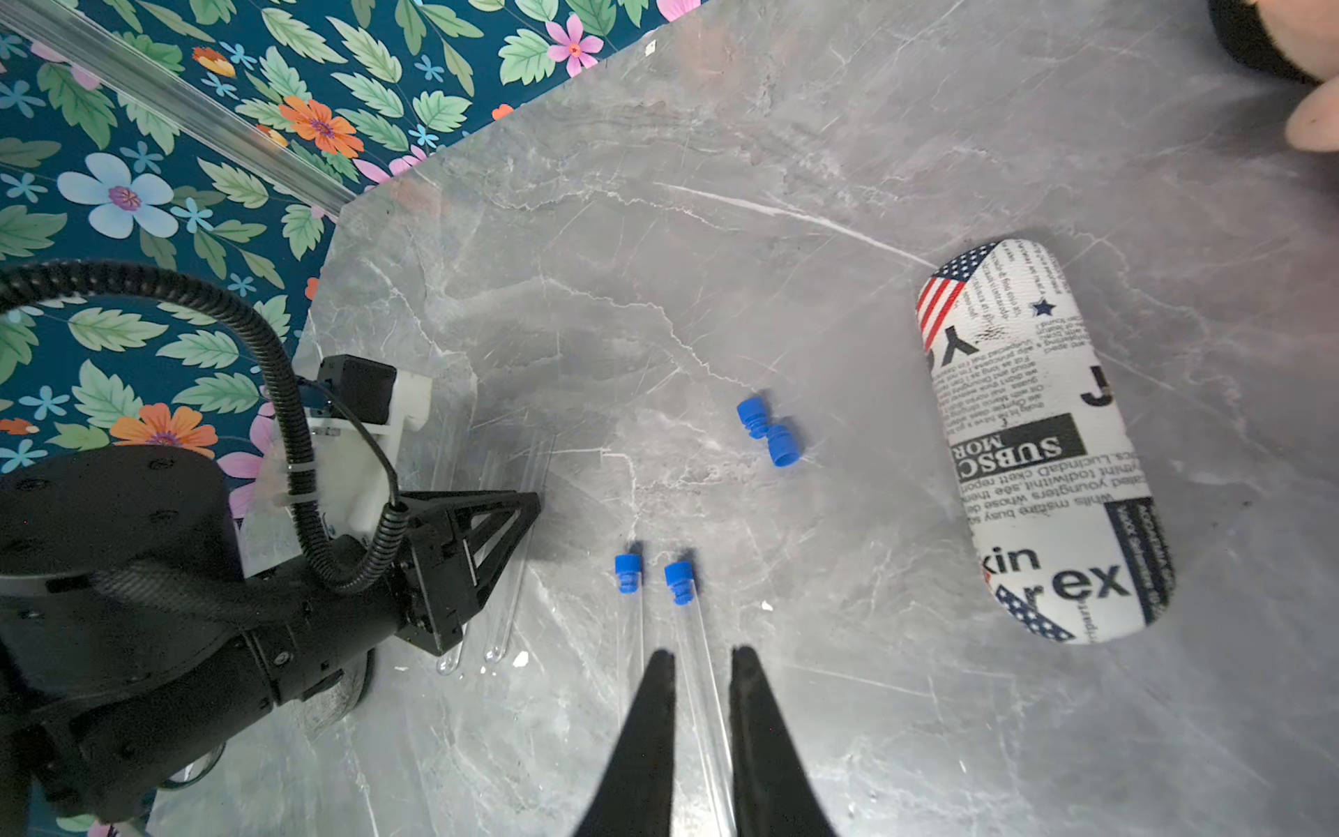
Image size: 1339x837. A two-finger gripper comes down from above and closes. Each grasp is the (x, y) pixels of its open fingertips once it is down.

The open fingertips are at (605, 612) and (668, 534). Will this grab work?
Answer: Yes

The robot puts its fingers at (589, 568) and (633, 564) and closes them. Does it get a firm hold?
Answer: No

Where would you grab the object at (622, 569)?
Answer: [[611, 576], [658, 573]]

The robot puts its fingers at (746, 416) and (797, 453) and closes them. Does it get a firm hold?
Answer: No

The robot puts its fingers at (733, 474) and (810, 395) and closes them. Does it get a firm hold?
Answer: Yes

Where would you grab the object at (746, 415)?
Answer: [[745, 458], [796, 410]]

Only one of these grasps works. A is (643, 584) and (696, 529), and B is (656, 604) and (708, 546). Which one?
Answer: B

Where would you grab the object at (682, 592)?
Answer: [[660, 592], [712, 573]]

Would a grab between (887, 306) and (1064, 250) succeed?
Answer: No

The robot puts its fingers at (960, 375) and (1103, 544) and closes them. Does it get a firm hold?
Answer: No

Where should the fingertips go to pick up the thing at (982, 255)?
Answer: [[920, 448], [1129, 409]]

